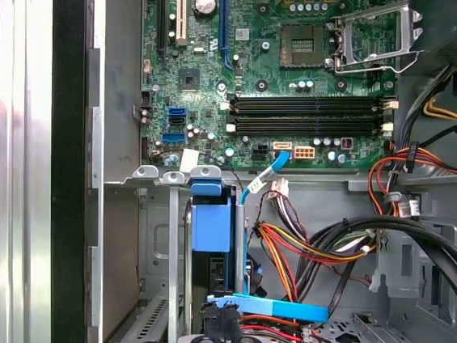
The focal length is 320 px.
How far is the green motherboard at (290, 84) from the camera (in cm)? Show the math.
Real span ≈ 24.4 cm
Opposite edges: (142, 84), (394, 84)
Span in the image = 394 - 142 = 252 px
Depth = focal length * real span / span in the image = 320 * 24.4 / 252 = 31.0 cm
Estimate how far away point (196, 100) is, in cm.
32.0
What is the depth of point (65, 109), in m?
0.171
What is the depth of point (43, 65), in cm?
35.4
